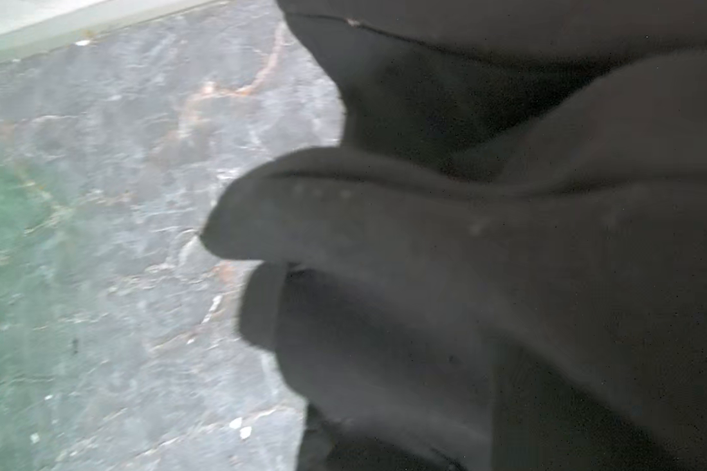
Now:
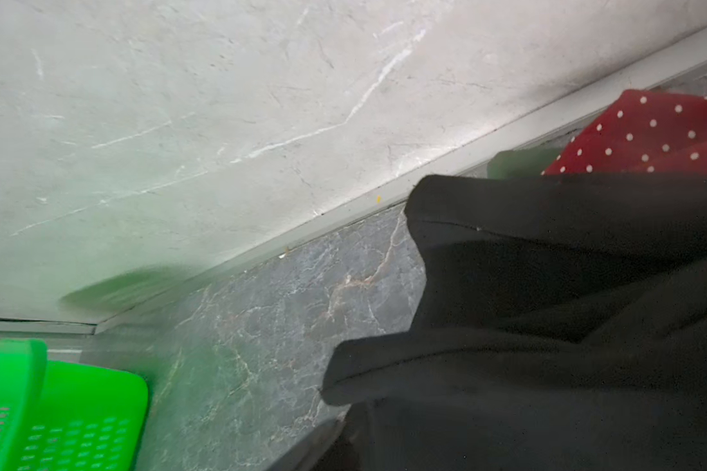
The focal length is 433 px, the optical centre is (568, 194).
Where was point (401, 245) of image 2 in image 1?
[296, 45]
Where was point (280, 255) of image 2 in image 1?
[79, 41]
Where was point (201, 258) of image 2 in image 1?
out of view
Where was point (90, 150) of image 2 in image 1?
out of view
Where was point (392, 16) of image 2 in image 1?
out of view
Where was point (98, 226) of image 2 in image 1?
out of view
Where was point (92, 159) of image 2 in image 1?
out of view
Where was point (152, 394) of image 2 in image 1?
out of view
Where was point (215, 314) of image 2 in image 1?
out of view
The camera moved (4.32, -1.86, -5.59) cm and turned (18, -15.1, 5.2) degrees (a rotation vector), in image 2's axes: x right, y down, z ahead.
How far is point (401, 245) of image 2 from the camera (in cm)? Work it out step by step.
Match in image 1: (296, 45)
Lens distortion: small, but non-square pixels can throw off triangulation
Depth: about 30.9 cm
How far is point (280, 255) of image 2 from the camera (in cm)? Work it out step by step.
Match in image 1: (79, 41)
Lens distortion: small, but non-square pixels can throw off triangulation
Depth: about 39.4 cm
